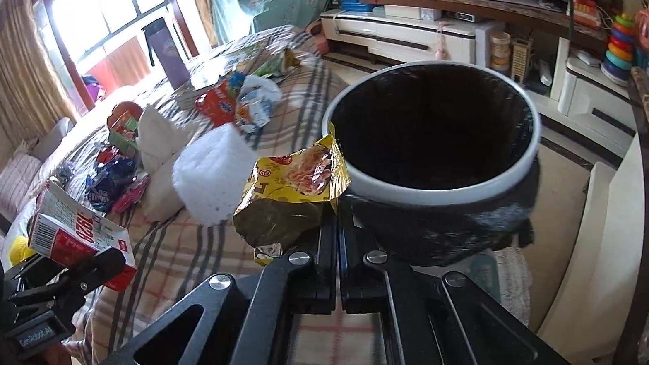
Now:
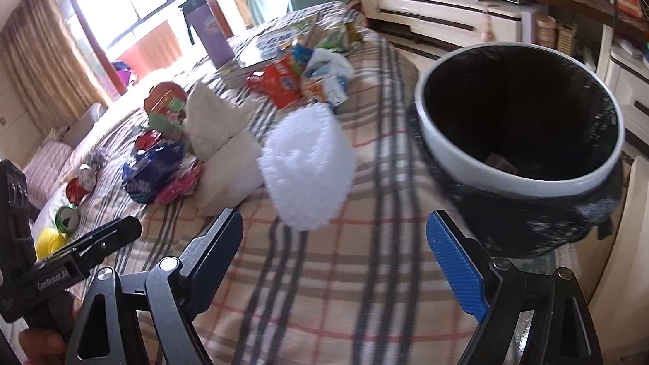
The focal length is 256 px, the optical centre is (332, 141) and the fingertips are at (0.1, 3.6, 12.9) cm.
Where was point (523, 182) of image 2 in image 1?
[412, 192]
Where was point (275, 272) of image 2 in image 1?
[200, 267]
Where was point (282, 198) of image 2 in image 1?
[188, 202]
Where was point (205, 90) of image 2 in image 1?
[153, 113]
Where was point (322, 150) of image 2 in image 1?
[215, 162]
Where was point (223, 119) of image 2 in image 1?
[167, 138]
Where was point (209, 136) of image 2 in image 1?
[155, 153]
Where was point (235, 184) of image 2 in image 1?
[173, 194]
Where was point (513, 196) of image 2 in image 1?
[403, 206]
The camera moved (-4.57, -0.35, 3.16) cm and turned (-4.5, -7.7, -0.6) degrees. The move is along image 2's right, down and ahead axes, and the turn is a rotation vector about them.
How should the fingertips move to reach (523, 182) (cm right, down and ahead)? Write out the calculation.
In image 1: (412, 192)
Lens distortion: too large to triangulate
Depth ≈ 11.6 cm
Right of the camera ≈ 11.1 cm
Down from the camera ≈ 2.4 cm
From the fingertips = (right, down, depth) - fingertips = (11.1, 2.4, 11.6) - (0.1, 3.6, 12.9) = (11.0, -1.2, -1.3) cm
Between the fingers? no
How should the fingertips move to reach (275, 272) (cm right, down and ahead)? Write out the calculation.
In image 1: (200, 267)
Lens distortion: too large to triangulate
Depth ≈ 16.0 cm
Right of the camera ≈ -4.0 cm
Down from the camera ≈ 9.2 cm
From the fingertips = (right, down, depth) - fingertips = (-4.0, 9.2, 16.0) - (0.1, 3.6, 12.9) = (-4.1, 5.6, 3.1) cm
Between the fingers? no
